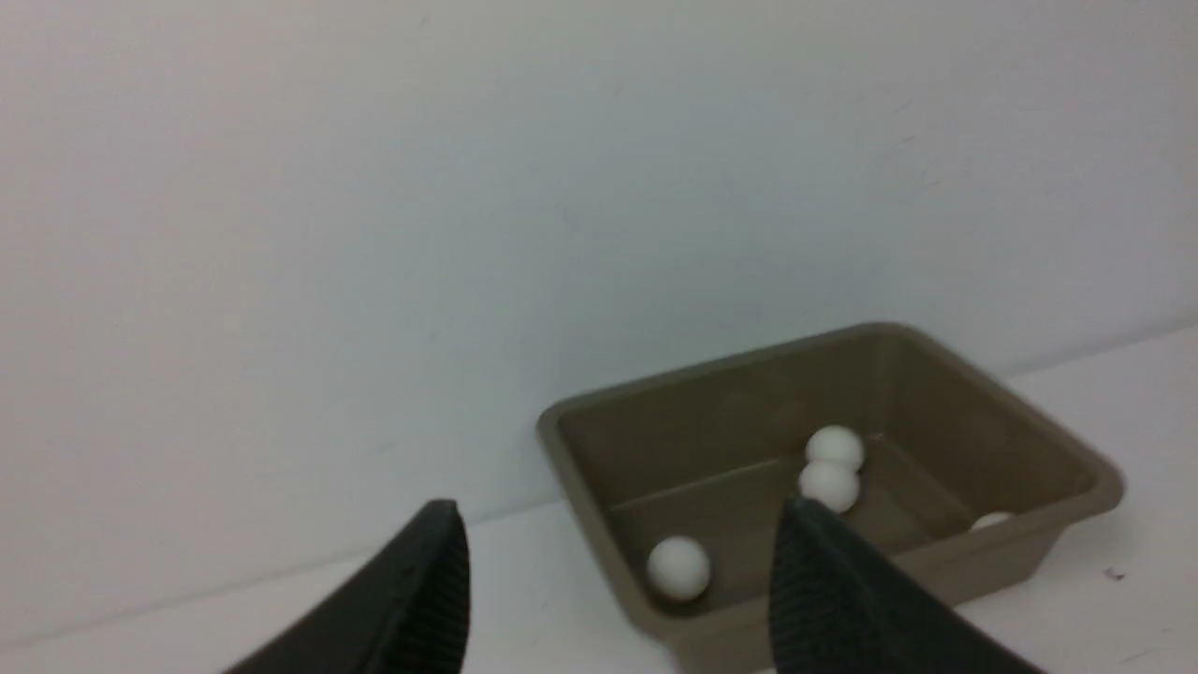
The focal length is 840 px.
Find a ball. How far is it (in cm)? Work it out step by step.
Location: (679, 564)
Edge pixels: (678, 536), (678, 601)
Span in pixels = 601 - 536 = 65 px
Actual span: about 4.1 cm
Depth = focal length * actual span / span in pixels = 840 * 4.1 / 65 = 53.0 cm
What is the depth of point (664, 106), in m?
0.519
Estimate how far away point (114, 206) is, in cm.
44.3
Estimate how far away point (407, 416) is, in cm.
56.9
